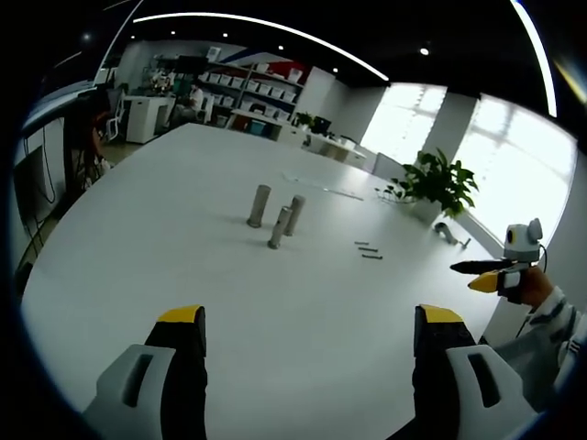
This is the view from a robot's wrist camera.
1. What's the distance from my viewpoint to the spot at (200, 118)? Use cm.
327.1 centimetres
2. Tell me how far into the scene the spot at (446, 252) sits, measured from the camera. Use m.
0.584 metres
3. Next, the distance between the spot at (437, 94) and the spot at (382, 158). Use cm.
238.6 centimetres
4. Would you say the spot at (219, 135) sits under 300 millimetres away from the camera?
No
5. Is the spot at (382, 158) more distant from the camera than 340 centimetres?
No
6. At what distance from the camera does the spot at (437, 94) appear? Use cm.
223.7 centimetres
